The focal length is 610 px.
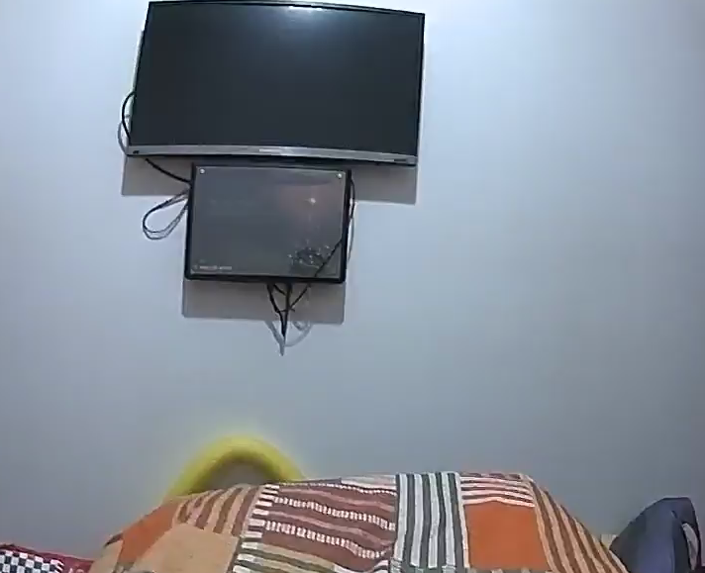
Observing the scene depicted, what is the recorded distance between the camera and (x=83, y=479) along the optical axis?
4.862 ft

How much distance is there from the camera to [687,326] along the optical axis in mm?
1698

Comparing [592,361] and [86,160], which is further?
[592,361]

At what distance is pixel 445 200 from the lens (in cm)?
160.4

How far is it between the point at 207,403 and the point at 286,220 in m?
0.509

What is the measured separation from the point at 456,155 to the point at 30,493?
4.887ft

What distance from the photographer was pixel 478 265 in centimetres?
161.5

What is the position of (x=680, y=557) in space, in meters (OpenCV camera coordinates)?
(0.916, 0.715, 1.386)

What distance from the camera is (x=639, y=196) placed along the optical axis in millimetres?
1674

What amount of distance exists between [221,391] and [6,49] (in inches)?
46.68

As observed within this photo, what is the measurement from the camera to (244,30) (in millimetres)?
1470

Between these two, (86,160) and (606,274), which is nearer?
(86,160)

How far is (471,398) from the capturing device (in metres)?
1.612

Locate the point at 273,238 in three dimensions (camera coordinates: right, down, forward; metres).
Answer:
(-0.190, -0.121, 1.472)

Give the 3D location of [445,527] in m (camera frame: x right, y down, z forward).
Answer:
(0.131, 0.339, 0.805)

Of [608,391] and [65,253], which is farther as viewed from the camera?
[608,391]

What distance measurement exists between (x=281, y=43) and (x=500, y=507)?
1219 millimetres

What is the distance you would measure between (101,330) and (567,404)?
1.302 m

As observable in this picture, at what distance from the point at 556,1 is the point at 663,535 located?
1.603m

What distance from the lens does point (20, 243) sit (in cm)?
146.8

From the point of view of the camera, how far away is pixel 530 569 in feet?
2.286
